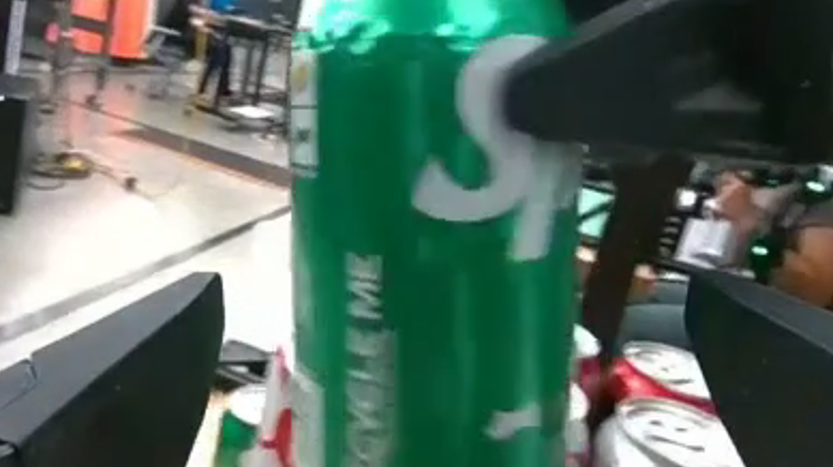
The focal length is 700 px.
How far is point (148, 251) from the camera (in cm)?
318.3
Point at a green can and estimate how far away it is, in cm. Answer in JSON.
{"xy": [433, 196], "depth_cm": 13.4}
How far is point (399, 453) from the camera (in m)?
0.141
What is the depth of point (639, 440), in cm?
26.2
